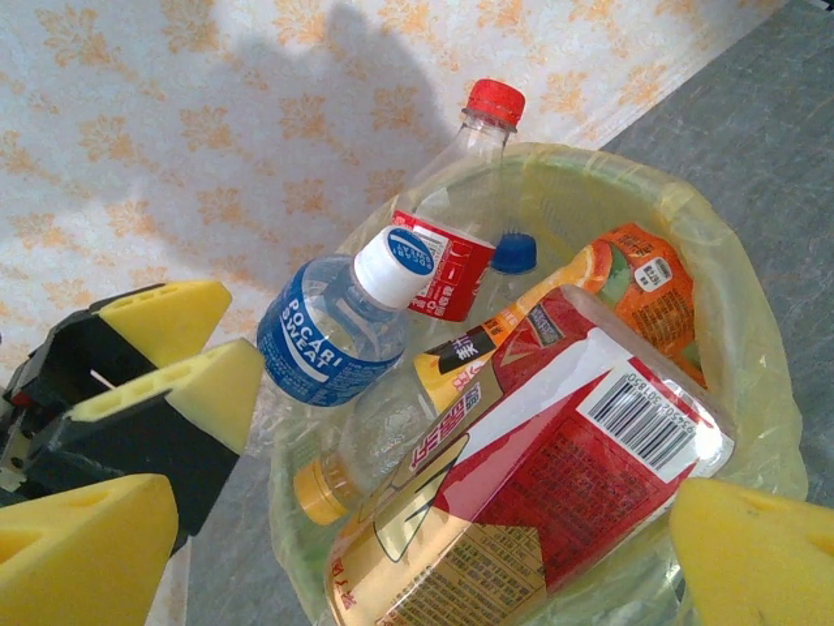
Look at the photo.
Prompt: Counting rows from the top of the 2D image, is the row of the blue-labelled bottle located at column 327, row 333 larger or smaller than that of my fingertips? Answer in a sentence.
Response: The row number is smaller for the blue-labelled bottle located at column 327, row 333.

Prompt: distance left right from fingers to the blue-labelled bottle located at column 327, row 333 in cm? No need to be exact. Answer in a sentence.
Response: The left/right displacement of the blue-labelled bottle located at column 327, row 333 relative to the tool tip is 4 centimeters left.

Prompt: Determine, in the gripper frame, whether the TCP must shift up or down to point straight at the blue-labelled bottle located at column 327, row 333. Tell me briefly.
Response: It's down in the gripper's frame.

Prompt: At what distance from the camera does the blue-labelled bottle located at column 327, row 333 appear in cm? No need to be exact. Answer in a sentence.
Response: The blue-labelled bottle located at column 327, row 333 sits 22 centimeters from the camera.

